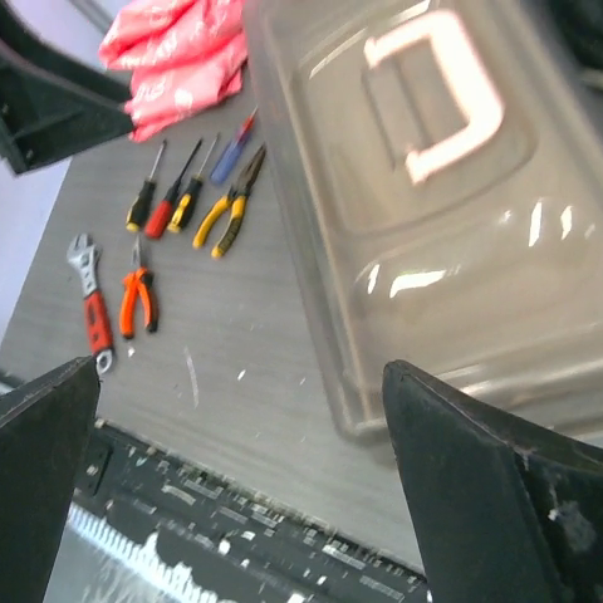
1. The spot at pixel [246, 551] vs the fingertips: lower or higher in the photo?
The spot at pixel [246, 551] is lower in the photo.
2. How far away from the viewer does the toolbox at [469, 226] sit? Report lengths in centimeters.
Somewhere near 27.2 cm.
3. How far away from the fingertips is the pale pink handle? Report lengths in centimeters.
approx 29.2 cm
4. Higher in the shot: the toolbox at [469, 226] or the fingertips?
In the shot, the toolbox at [469, 226] appears higher than the fingertips.
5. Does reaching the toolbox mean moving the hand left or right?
Right.
